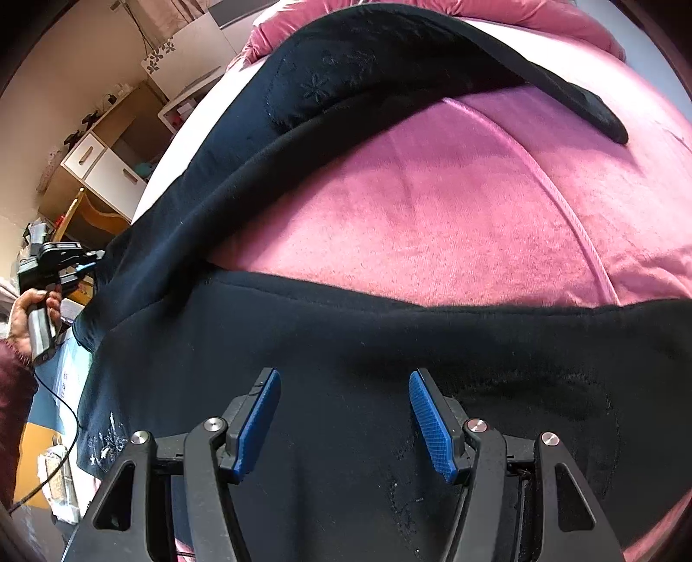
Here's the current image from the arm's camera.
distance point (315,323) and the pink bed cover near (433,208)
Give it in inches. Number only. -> 4.1
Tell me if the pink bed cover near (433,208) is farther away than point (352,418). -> yes
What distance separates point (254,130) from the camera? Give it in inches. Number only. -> 8.2
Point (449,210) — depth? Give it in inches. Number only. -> 6.0
